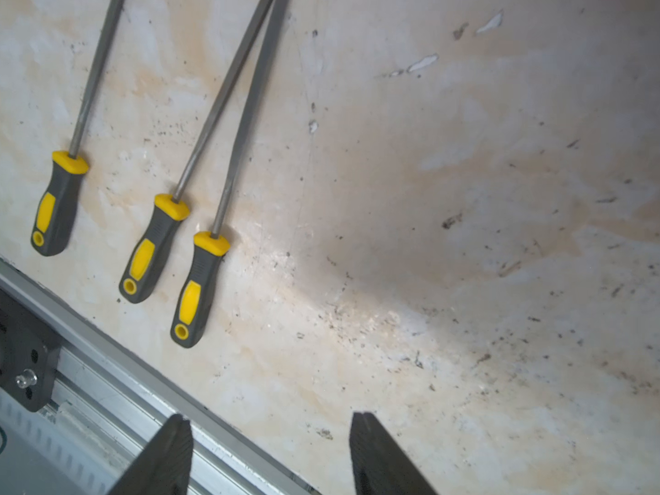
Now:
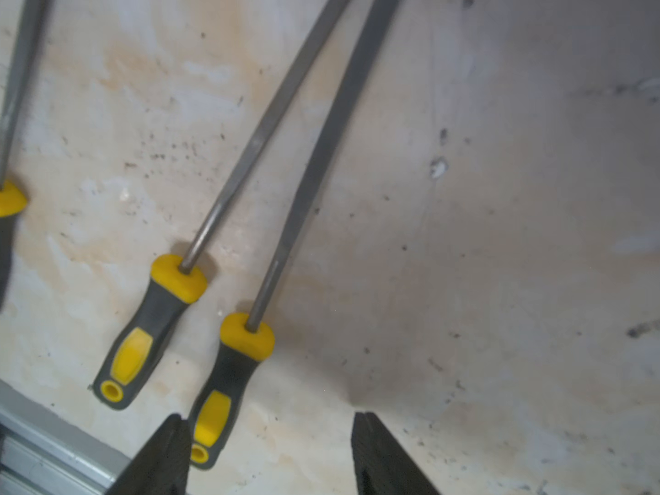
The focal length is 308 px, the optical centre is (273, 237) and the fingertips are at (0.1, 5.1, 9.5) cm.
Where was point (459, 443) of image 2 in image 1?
[356, 324]
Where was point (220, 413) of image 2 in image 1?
[194, 297]
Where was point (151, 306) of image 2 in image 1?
[154, 224]
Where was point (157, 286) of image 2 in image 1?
[158, 209]
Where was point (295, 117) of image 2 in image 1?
[233, 103]
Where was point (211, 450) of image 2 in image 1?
[191, 328]
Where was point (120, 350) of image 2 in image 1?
[135, 255]
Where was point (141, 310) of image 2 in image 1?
[149, 228]
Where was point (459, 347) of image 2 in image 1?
[344, 246]
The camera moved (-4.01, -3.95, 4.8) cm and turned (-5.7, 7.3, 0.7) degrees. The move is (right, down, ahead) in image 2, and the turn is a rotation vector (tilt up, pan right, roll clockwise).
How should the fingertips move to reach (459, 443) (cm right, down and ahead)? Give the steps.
In image 1: (356, 324)
Lens distortion: small
Corrected for the turn = (356, 324) rotated by (5.7, -7.3, -0.7) degrees = (315, 289)
Shift in y = 289 - 443 = -154 px
Pixels from centre = 289 - 237 = 52 px
Depth = (focal length × move down - pixels from centre × move ahead) / shift = (308 × (-3.95) - 52 × 4.8) / (-154) = (-1216.6 - 249.6) / (-154) = -1466.2 / (-154) = 9.5 cm
Right of the camera ≈ 5.8 cm
Down from the camera ≈ 6.0 cm
Offset = (right, down, depth) - fingertips = (5.8, 6.0, 9.5) - (0.1, 5.1, 9.5) = (5.7, 0.9, 0.0) cm
Is that point where the fingertips would close? no
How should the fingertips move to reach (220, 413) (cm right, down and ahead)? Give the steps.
In image 1: (194, 297)
Lens distortion: small
Corrected for the turn = (194, 297) rotated by (5.7, -7.3, -0.7) degrees = (153, 269)
Shift in y = 269 - 413 = -144 px
Pixels from centre = 269 - 237 = 32 px
Depth = (focal length × move down - pixels from centre × move ahead) / shift = (308 × (-3.95) - 32 × 4.8) / (-144) = (-1216.6 - 153.6) / (-144) = -1370.2 / (-144) = 9.5 cm
Right of the camera ≈ -1.6 cm
Down from the camera ≈ 5.1 cm
Offset = (right, down, depth) - fingertips = (-1.6, 5.1, 9.5) - (0.1, 5.1, 9.5) = (-1.7, 0.0, 0.0) cm
Is that point where the fingertips would close? yes
